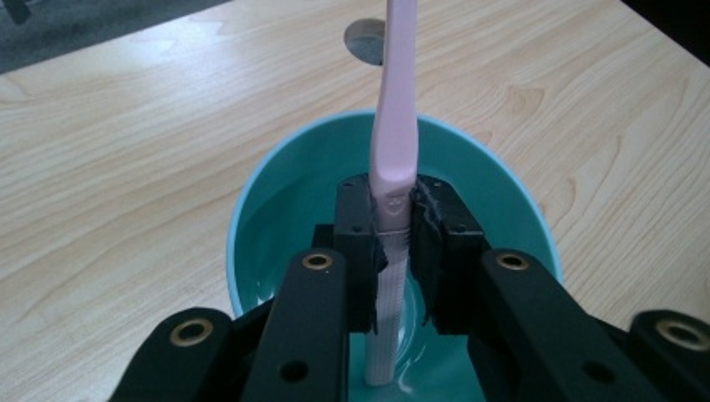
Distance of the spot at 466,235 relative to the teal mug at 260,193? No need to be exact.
6 centimetres
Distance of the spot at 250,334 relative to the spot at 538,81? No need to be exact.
29 centimetres
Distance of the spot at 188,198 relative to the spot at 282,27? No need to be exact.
15 centimetres
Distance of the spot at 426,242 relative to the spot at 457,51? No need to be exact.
24 centimetres
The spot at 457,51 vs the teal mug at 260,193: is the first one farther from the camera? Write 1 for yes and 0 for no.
1
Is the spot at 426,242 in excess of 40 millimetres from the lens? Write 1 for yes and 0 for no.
1
